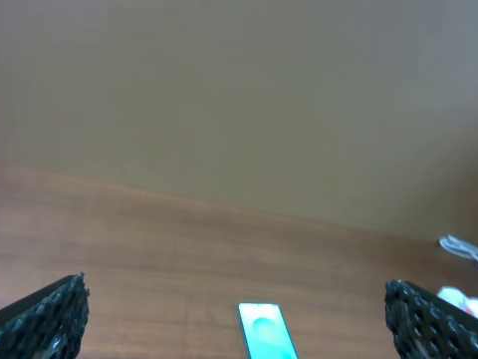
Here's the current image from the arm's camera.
Aiming the tool tip at the phone without moving forward requires 3 cm to the right and 32 cm down.
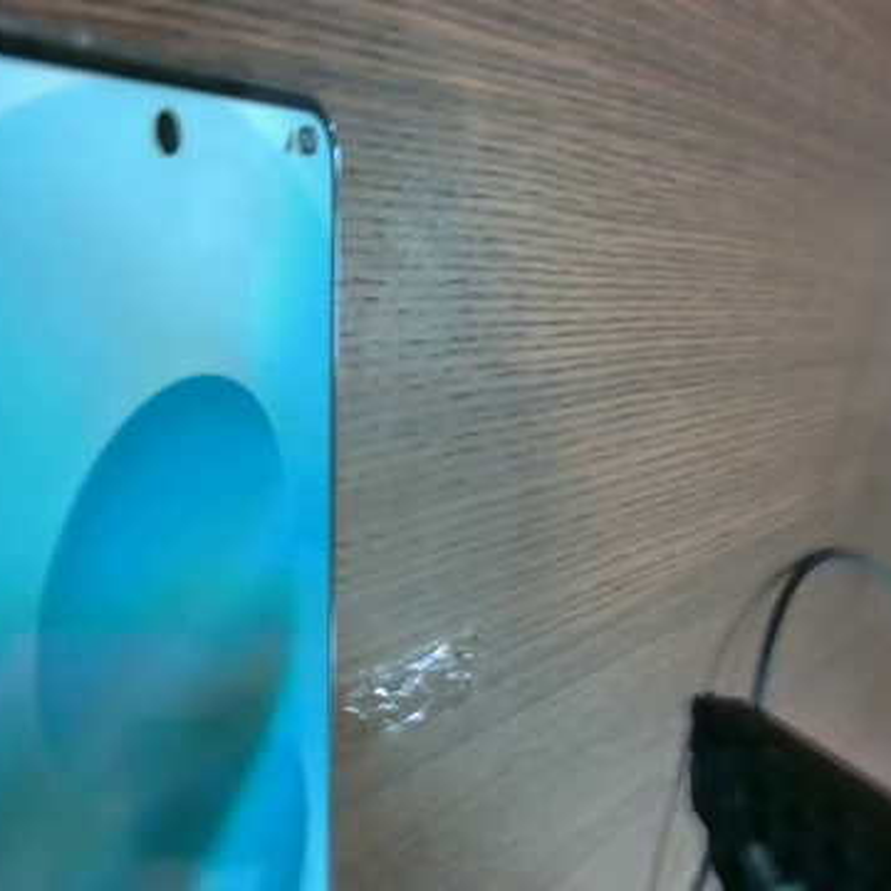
Aiming the tool tip at the phone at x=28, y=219 without moving forward requires 3 cm to the left and 6 cm up.
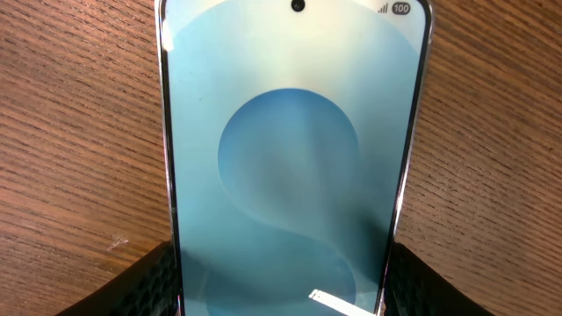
Aiming the tool tip at the phone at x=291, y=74 without moving forward requires 0 cm to the right and 6 cm up.
